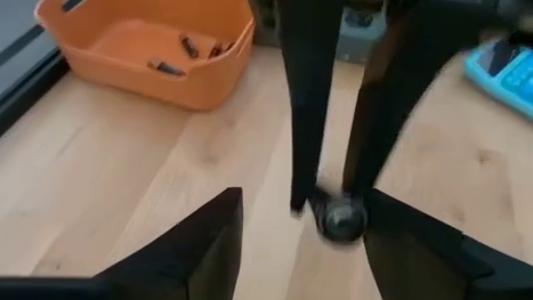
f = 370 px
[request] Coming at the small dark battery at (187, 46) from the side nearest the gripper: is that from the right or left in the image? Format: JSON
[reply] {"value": "right"}
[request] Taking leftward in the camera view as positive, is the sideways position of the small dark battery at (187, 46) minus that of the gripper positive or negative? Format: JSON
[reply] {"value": "positive"}
